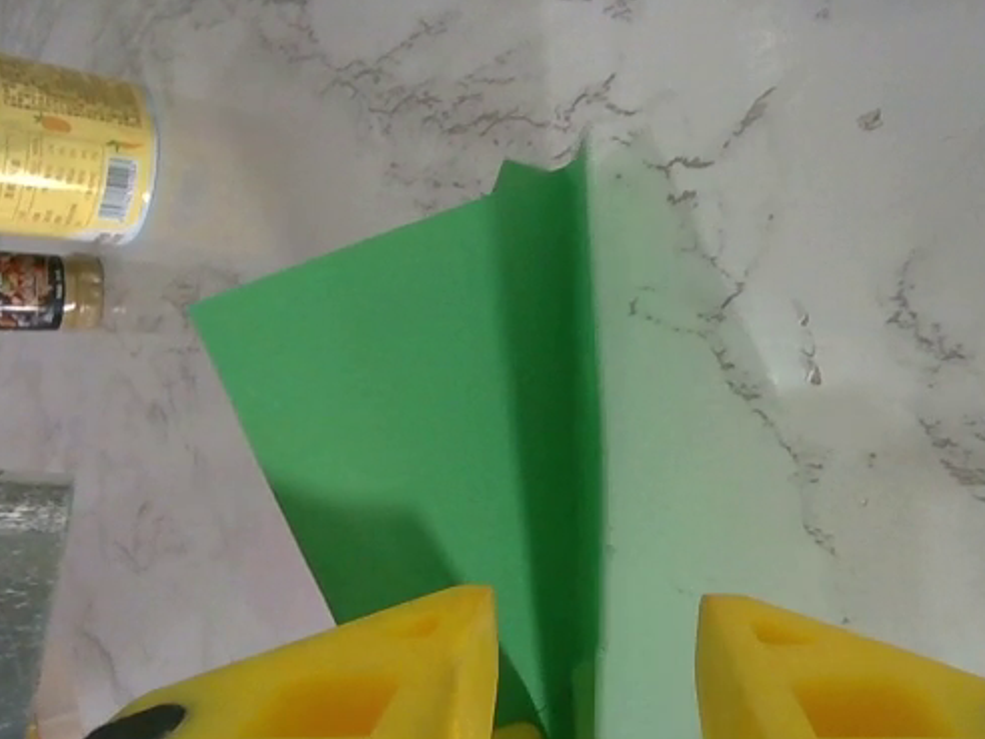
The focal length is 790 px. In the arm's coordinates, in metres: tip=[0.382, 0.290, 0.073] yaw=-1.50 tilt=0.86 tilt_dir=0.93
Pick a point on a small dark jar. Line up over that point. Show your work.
Small dark jar: pixel (25, 291)
Going straight down, the gripper lands at: (823, 557)
Gap right in the picture ≈ -0.364 m
Gap up in the picture ≈ 0.074 m
Picture right, in the arm's axes = (cos(yaw), sin(yaw)) = (cos(-1.50), sin(-1.50)) = (0.071, -0.997)
Picture up, in the arm's axes = (-sin(yaw), cos(yaw)) = (0.997, 0.071)
Move = gap right × picture right + gap up × picture up = -0.364 × (0.071, -0.997) + 0.074 × (0.997, 0.071) = (0.048, 0.368) m
New position = tip + move = (0.382, 0.290) + (0.048, 0.368) = (0.430, 0.658) m
Distance to move = √(0.048² + 0.368²) = 0.371 m
Lined up before moving (within 0.02 m)? 0.371 ≥ 0.02, so no
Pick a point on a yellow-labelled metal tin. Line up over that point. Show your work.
Yellow-labelled metal tin: pixel (45, 149)
Going straight down, the gripper lands at: (823, 557)
Gap right in the picture ≈ -0.298 m
Gap up in the picture ≈ 0.123 m
Picture right, in the arm's axes = (cos(yaw), sin(yaw)) = (cos(-1.50), sin(-1.50)) = (0.071, -0.997)
Picture up, in the arm's axes = (-sin(yaw), cos(yaw)) = (0.997, 0.071)
Move = gap right × picture right + gap up × picture up = -0.298 × (0.071, -0.997) + 0.123 × (0.997, 0.071) = (0.101, 0.306) m
New position = tip + move = (0.382, 0.290) + (0.101, 0.306) = (0.483, 0.596) m
Distance to move = √(0.101² + 0.306²) = 0.322 m
Lined up before moving (within 0.02 m)? 0.322 ≥ 0.02, so no
